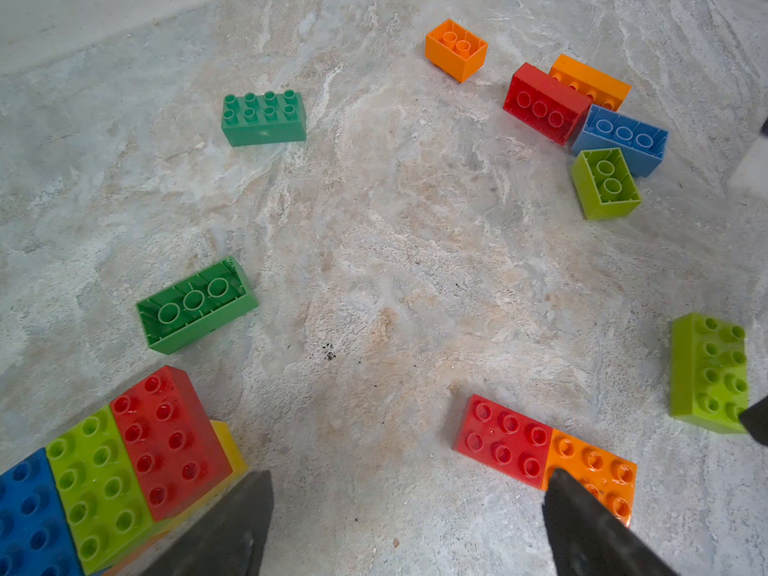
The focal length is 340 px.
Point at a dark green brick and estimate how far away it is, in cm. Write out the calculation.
Pixel: (262, 119)
Edges: (220, 121), (306, 114)
Apparent span = √((306 - 220)² + (121 - 114)²) = 86 px
True span ≈ 6.5 cm
Distance from the camera = focal length × true span / apparent span = 340 × 6.5 / 86 = 25.7 cm
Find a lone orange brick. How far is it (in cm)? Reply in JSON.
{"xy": [456, 48], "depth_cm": 29.6}
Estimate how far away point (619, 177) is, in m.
0.253
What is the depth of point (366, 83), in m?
0.309
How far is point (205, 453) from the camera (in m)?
0.166
